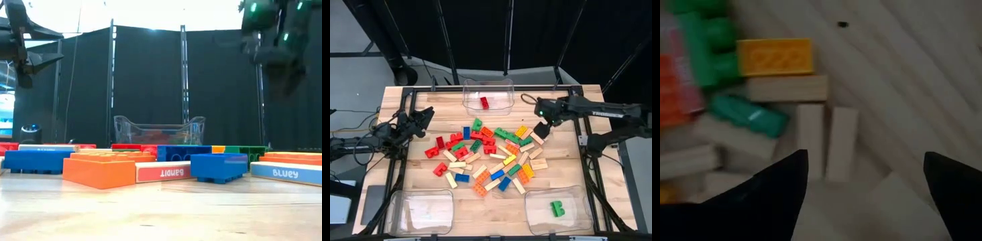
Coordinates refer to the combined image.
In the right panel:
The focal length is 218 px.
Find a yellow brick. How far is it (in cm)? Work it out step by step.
Position in the image: (775, 56)
Opposite edges: (738, 59), (812, 55)
Apparent span = √((812 − 738)² + (59 − 55)²) = 74 px
Actual span ≈ 6.5 cm
Depth = focal length × actual span ÷ apparent span = 218 × 6.5 ÷ 74 = 19.1 cm
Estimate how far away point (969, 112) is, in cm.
24.1
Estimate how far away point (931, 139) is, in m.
0.238
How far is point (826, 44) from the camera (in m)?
0.221
